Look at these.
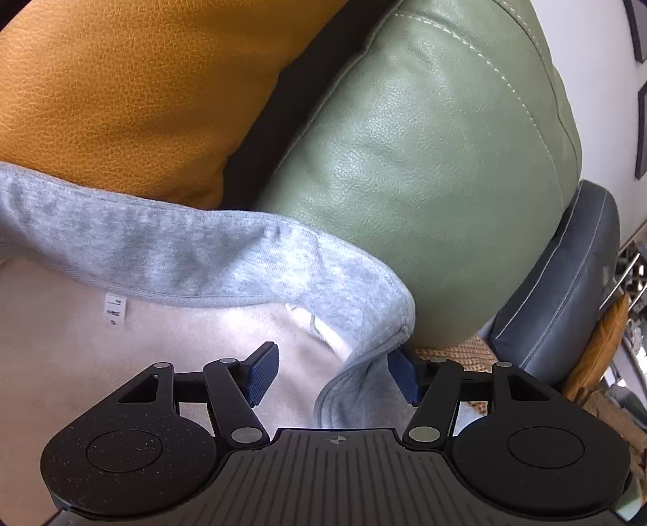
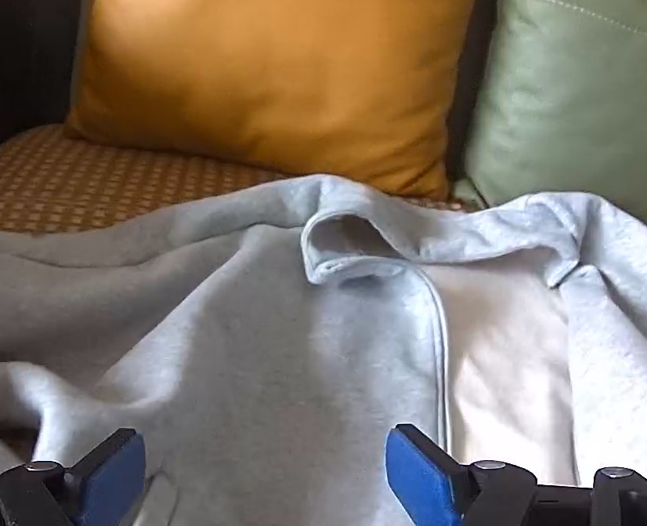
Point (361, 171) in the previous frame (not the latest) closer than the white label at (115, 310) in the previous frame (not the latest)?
Nope
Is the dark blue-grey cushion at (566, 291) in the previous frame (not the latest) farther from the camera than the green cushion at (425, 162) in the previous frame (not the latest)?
Yep
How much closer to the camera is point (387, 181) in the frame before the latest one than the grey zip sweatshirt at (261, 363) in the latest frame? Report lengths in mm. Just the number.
167
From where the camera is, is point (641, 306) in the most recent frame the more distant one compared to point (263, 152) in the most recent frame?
Nope
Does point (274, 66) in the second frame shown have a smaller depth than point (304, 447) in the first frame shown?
Nope
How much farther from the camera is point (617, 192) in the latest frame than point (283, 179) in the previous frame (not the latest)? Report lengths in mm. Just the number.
422
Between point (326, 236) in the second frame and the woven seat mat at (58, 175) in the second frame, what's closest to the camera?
point (326, 236) in the second frame
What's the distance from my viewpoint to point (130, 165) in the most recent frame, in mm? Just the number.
571
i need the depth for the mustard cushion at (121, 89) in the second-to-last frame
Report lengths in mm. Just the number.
81
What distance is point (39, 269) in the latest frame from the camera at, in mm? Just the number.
338
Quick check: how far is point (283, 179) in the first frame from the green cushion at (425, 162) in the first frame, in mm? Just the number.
99
